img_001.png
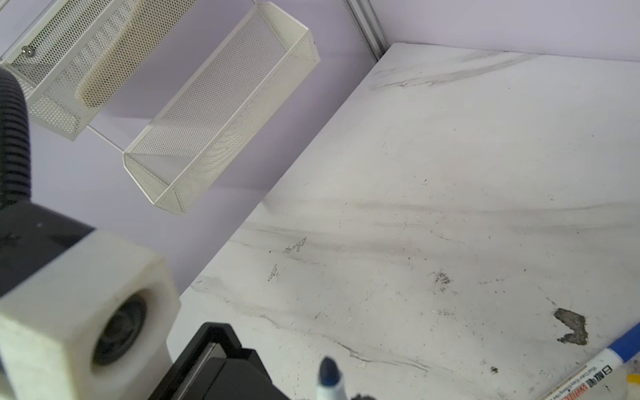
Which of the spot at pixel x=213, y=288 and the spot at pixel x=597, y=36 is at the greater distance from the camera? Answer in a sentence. Between the spot at pixel x=597, y=36 and the spot at pixel x=213, y=288, the one that lies farther from the camera is the spot at pixel x=213, y=288.
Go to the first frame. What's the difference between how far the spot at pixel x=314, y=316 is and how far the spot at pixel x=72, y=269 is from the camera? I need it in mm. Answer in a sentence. From the camera, the spot at pixel x=314, y=316 is more distant than the spot at pixel x=72, y=269 by 367 mm.
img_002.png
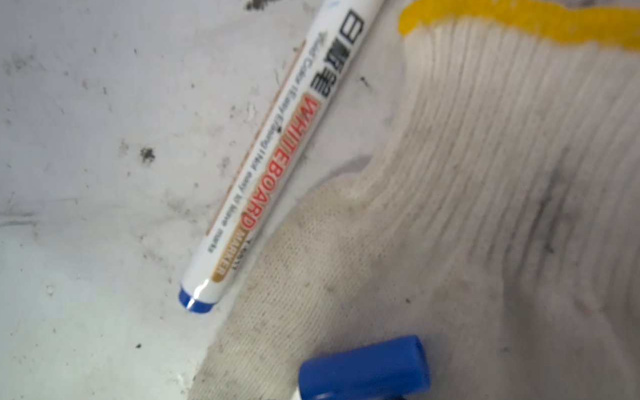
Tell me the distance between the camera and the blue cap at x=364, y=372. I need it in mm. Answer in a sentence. Along the camera's viewing axis, the blue cap at x=364, y=372 is 86 mm out.
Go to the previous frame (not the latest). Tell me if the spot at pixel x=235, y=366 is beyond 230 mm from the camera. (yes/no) no
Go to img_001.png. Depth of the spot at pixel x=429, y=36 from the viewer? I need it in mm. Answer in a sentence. The camera sees the spot at pixel x=429, y=36 at a depth of 607 mm.
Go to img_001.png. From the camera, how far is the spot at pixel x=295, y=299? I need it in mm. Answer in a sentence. The distance from the camera to the spot at pixel x=295, y=299 is 481 mm.
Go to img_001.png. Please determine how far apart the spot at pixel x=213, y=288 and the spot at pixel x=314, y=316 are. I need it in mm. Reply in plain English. Straight-line distance, the spot at pixel x=213, y=288 to the spot at pixel x=314, y=316: 256 mm.
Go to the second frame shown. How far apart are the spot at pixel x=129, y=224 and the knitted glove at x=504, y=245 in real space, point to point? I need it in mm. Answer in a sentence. The spot at pixel x=129, y=224 and the knitted glove at x=504, y=245 sit about 124 mm from each other.
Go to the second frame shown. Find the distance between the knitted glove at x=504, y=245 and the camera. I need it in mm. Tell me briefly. The depth of the knitted glove at x=504, y=245 is 82 mm.
